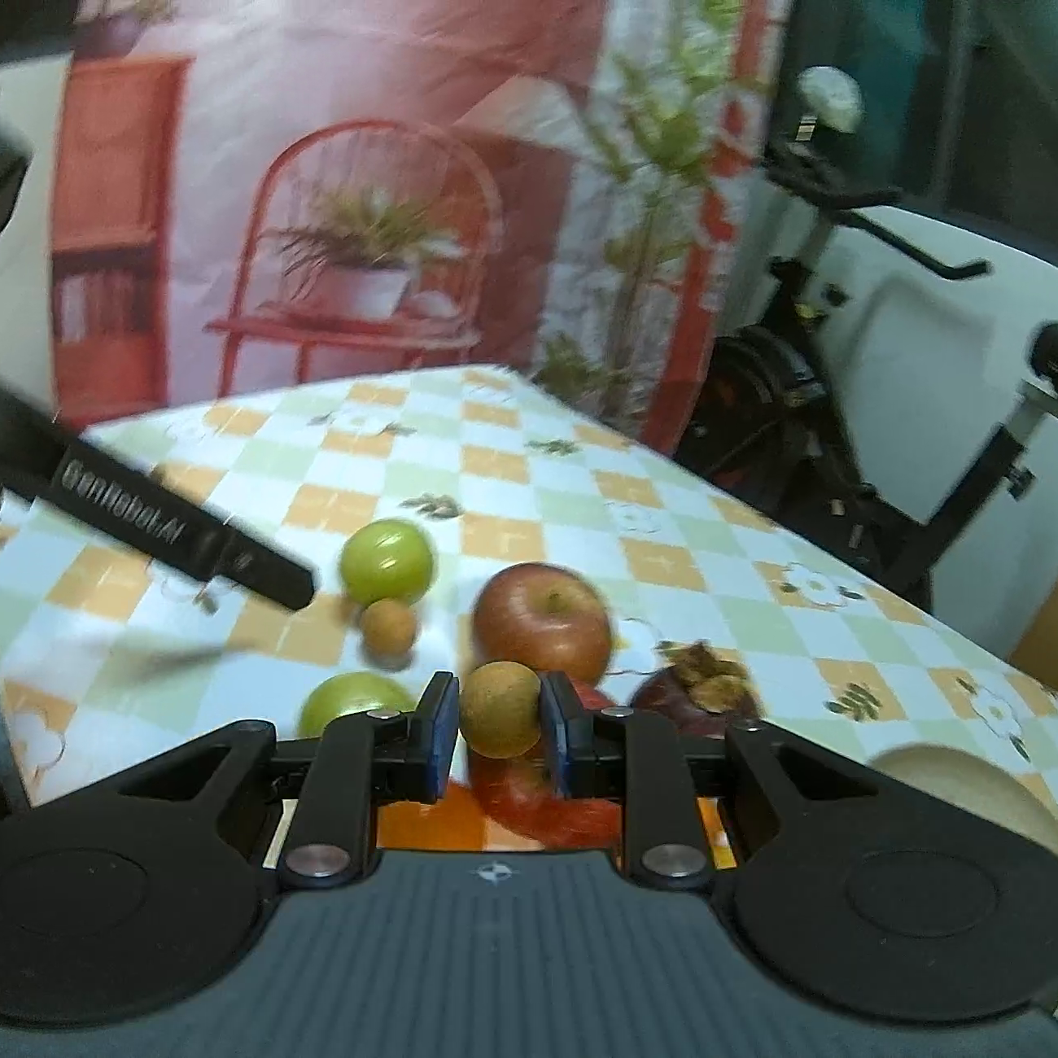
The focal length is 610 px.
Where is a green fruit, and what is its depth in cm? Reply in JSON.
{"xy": [387, 560], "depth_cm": 28.0}
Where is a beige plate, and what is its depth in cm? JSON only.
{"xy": [948, 773], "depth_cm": 23.0}
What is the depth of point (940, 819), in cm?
5.2
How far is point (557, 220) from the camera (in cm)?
92.3
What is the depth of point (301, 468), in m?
0.408
